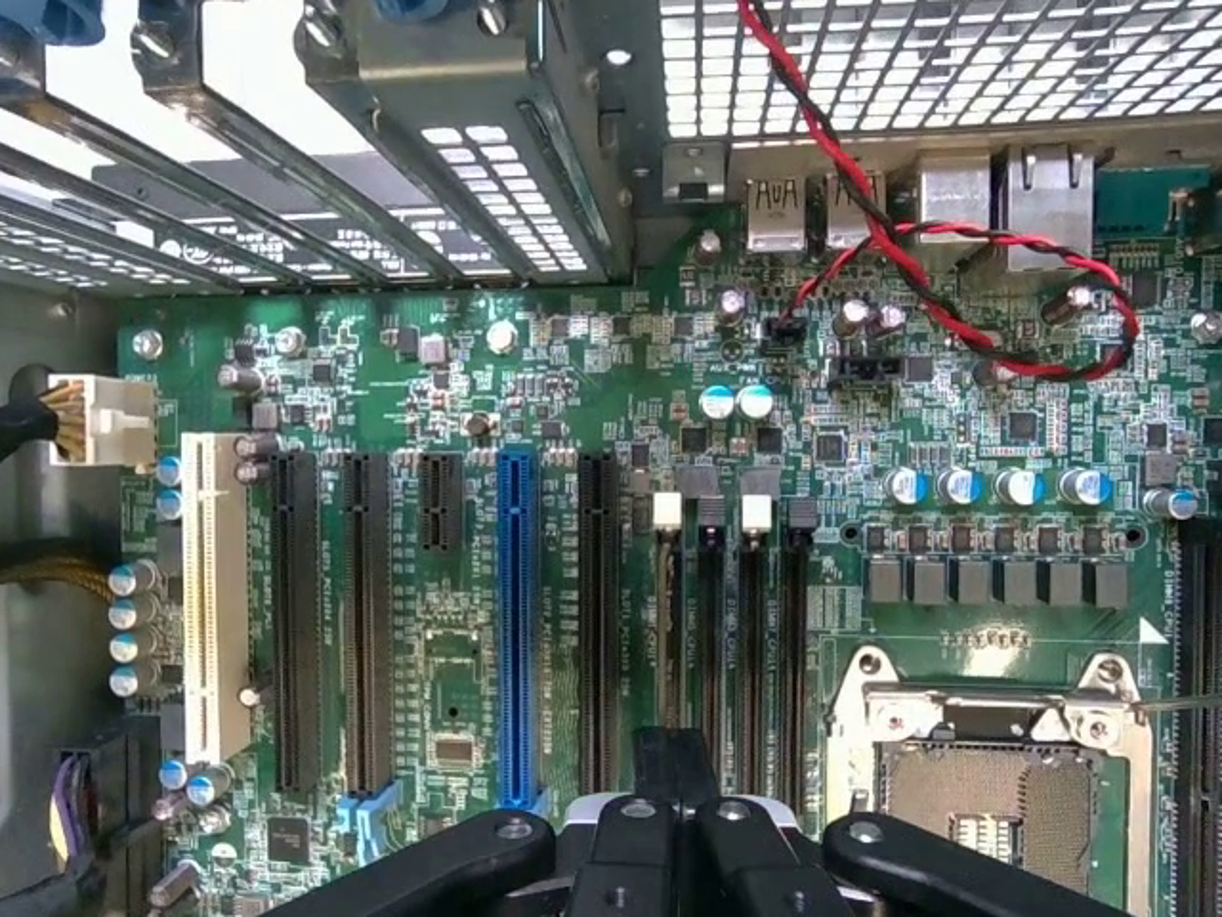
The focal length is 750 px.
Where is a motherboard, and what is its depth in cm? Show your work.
Position in the image: (468, 535)
Edges: (130, 564), (1178, 562)
Apparent span = √((1178 - 130)² + (564 - 562)²) = 1048 px
Physical span ≈ 26.9 cm
Distance = focal length · physical span / apparent span = 750 · 26.9 / 1048 = 19.3 cm
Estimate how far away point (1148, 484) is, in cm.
17.8
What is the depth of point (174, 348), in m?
0.206
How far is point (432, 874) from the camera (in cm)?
8.8
